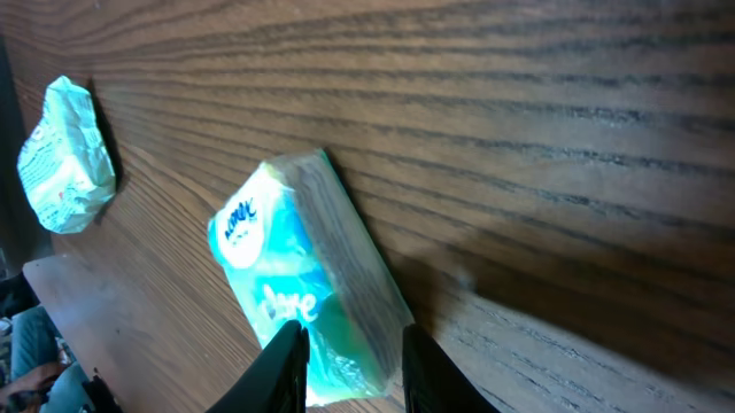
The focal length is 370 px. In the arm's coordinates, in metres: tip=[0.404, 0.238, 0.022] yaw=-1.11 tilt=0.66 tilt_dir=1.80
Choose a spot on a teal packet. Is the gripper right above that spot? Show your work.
Teal packet: at (294, 251)
Where the gripper would land: (381, 326)
Gap right in the picture ≈ -0.024 m
Gap up in the picture ≈ 0.019 m
Picture right, in the arm's axes = (cos(yaw), sin(yaw)) = (cos(-1.11), sin(-1.11)) = (0.445, -0.896)
Picture up, in the arm's axes = (-sin(yaw), cos(yaw)) = (0.896, 0.445)
Move = gap right × picture right + gap up × picture up = -0.024 × (0.445, -0.896) + 0.019 × (0.896, 0.445) = (0.006, 0.030) m
New position = tip + move = (0.404, 0.238) + (0.006, 0.030) = (0.410, 0.268) m
Length of the move = √(0.006² + 0.030²) = 0.031 m
Lined up (within 0.02 m)? 0.031 ≥ 0.02, so no
